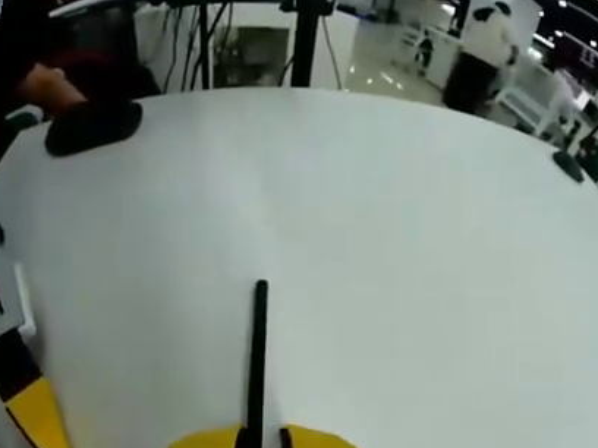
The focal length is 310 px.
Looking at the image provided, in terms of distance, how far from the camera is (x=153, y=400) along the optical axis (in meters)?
0.11

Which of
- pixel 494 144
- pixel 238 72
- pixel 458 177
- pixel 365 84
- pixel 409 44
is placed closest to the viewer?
pixel 458 177

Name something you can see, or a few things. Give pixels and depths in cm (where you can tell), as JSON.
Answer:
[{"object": "thin black cable", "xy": [255, 355]}, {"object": "smooth white table", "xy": [428, 234], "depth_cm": 21.5}]

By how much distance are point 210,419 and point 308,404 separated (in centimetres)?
4.4

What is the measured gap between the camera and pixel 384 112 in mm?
368

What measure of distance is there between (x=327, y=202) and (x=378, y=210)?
3.9cm

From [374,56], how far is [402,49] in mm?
441

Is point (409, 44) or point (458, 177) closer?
point (458, 177)

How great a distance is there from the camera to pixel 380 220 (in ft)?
0.70

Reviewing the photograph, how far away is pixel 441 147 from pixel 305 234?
0.24 meters

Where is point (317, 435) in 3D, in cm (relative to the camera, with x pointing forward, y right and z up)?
(8.6, 0.9, -6.9)

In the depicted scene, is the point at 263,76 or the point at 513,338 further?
the point at 263,76

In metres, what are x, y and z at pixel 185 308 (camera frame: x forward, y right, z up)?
(0.142, -0.056, -0.041)

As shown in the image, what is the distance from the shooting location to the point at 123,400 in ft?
0.34

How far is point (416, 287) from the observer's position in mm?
178

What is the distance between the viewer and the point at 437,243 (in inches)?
8.29

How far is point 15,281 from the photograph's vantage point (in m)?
0.08

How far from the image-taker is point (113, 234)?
6.52 inches
